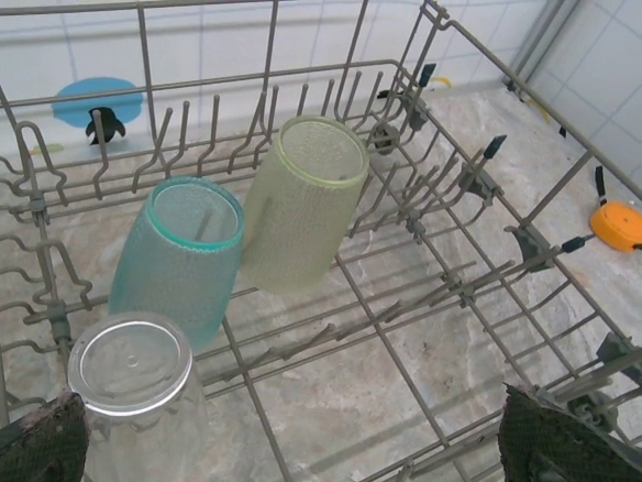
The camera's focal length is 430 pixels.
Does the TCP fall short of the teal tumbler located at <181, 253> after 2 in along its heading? yes
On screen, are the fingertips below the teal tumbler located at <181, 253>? yes
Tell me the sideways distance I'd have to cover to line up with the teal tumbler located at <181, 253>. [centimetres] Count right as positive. -5.6
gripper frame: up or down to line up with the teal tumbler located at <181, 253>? down
